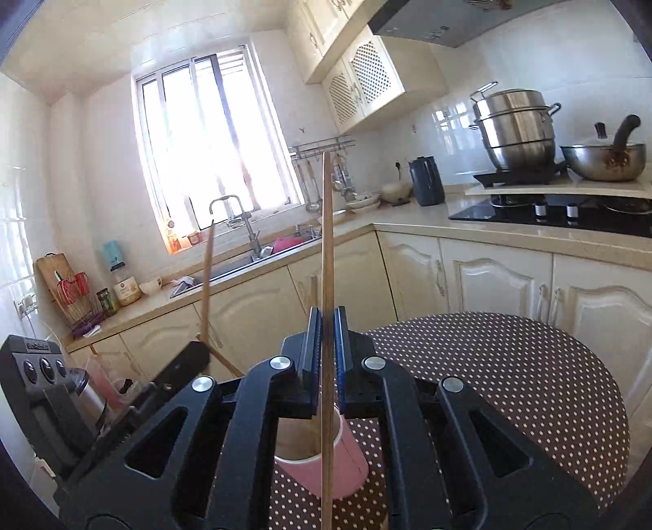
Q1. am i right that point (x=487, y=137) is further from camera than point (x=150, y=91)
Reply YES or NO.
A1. NO

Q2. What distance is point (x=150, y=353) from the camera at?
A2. 89.0 centimetres

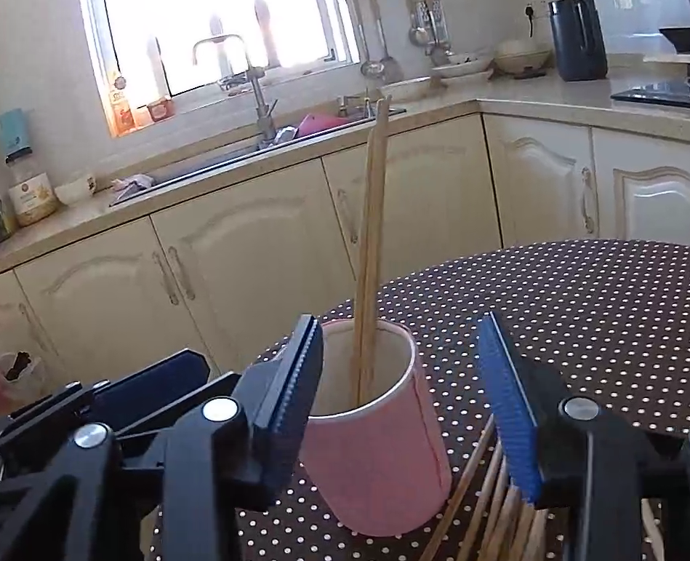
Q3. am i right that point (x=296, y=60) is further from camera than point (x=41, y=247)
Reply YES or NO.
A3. YES

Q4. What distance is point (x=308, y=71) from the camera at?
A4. 154.5 centimetres

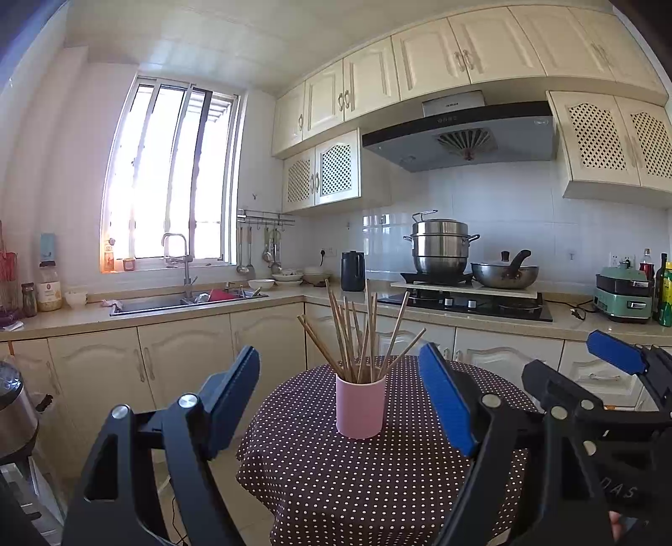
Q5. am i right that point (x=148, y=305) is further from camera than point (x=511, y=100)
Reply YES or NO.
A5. YES

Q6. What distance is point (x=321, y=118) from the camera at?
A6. 148.1 centimetres

